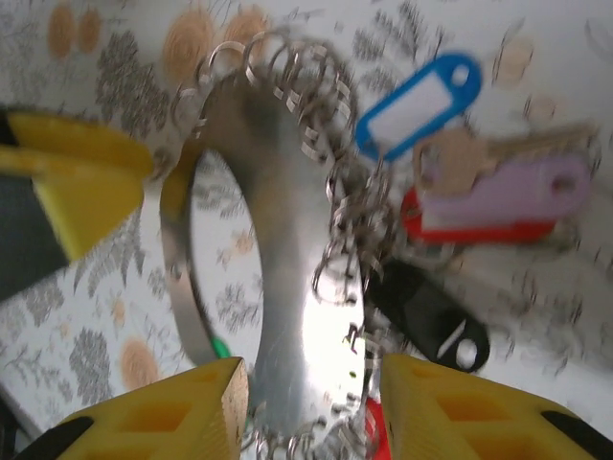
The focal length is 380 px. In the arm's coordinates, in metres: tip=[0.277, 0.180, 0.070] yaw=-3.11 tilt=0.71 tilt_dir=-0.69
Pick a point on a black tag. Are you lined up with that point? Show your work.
Black tag: at (431, 321)
Spot straight below the gripper: (388, 327)
Offset right in the picture: about 0.016 m
Offset up in the picture: about 0.005 m
Picture right, in the arm's axes = (cos(yaw), sin(yaw)) = (cos(-3.11), sin(-3.11)) = (-1.000, -0.032)
Picture up, in the arm's axes = (-sin(yaw), cos(yaw)) = (0.032, -1.000)
Move = offset right * picture right + offset up * picture up = 0.016 * (-1.000, -0.032) + 0.005 * (0.032, -1.000) = (-0.016, -0.006) m
Target = tip + move = (0.277, 0.180) + (-0.016, -0.006) = (0.261, 0.174) m
Distance to move = sqrt((-0.016)^2 + (-0.006)^2) = 0.017 m
Lined up (within 0.02 m)? 0.017 < 0.02, so yes
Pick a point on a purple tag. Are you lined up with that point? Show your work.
Purple tag: at (536, 182)
Spot straight below the gripper: (388, 327)
Offset right in the picture: about 0.047 m
Offset up in the picture: about 0.050 m
Picture right, in the arm's axes = (cos(yaw), sin(yaw)) = (cos(-3.11), sin(-3.11)) = (-1.000, -0.032)
Picture up, in the arm's axes = (-sin(yaw), cos(yaw)) = (0.032, -1.000)
Move = offset right * picture right + offset up * picture up = 0.047 * (-1.000, -0.032) + 0.050 * (0.032, -1.000) = (-0.045, -0.052) m
Target = tip + move = (0.277, 0.180) + (-0.045, -0.052) = (0.232, 0.128) m
Distance to move = sqrt((-0.045)^2 + (-0.052)^2) = 0.069 m
Lined up (within 0.02 m)? 0.069 >= 0.02, so no
